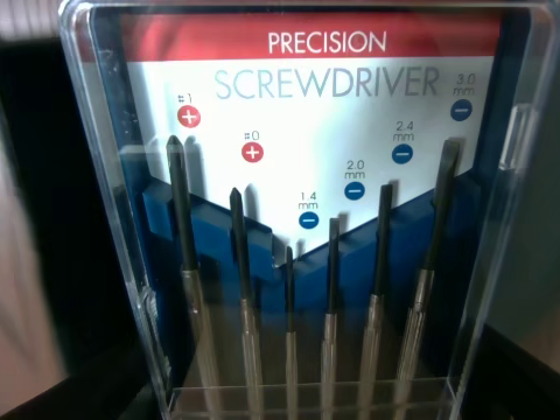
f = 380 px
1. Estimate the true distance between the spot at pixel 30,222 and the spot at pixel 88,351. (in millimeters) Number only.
91
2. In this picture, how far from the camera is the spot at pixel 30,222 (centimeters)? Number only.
23.4
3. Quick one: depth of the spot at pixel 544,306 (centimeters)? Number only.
30.1
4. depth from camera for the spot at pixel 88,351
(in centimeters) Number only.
25.7
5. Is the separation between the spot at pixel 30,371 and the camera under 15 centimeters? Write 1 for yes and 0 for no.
0
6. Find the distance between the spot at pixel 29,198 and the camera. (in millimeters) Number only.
230
